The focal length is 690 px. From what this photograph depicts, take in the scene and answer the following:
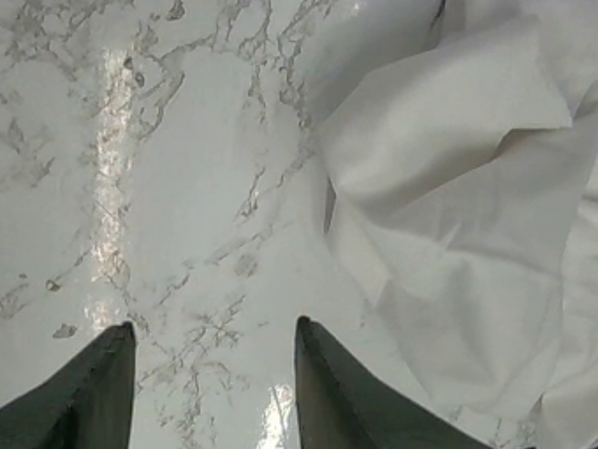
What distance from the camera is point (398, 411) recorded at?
0.096 m

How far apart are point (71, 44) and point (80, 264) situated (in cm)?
9.5

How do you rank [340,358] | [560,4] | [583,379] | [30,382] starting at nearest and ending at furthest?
[340,358], [30,382], [560,4], [583,379]

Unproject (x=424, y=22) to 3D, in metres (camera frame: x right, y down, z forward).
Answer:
(0.058, -0.095, 0.338)

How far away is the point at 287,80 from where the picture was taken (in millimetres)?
313

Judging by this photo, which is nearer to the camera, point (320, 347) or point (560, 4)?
point (320, 347)

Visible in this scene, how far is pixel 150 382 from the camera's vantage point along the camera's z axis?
1.118ft

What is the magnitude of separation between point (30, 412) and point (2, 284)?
214 mm

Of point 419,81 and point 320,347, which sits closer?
point 320,347

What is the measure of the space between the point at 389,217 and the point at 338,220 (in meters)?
0.034

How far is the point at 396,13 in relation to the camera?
12.92 inches

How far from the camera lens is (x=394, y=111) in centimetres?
29.7

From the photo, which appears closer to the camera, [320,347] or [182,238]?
[320,347]

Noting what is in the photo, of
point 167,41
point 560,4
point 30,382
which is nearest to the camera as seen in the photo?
point 167,41

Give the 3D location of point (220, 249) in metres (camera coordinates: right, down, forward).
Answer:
(-0.038, 0.012, 0.331)

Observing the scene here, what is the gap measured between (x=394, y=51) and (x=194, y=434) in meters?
0.223

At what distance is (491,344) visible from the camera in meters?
0.356

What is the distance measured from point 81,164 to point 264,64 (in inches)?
3.57

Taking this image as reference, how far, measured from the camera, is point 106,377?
0.356 ft

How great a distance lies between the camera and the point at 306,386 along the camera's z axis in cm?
12.8

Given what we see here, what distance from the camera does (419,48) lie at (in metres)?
0.342

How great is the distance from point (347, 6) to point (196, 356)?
0.603ft

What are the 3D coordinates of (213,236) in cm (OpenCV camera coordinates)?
(-4.1, 0.6, 32.6)
